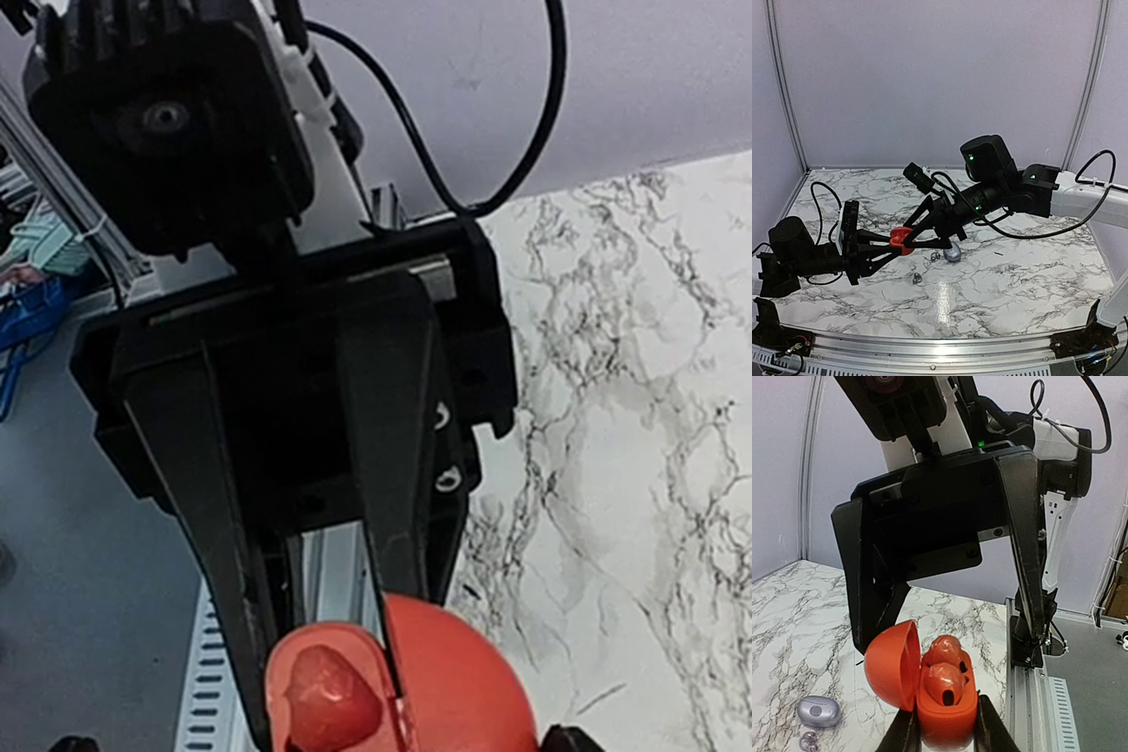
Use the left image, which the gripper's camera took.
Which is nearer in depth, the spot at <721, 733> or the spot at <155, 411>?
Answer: The spot at <155, 411>.
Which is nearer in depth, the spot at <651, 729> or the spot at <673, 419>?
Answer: The spot at <651, 729>.
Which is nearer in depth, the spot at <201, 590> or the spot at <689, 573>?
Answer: The spot at <689, 573>.
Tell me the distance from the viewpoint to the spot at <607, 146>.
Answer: ~24.4 in.
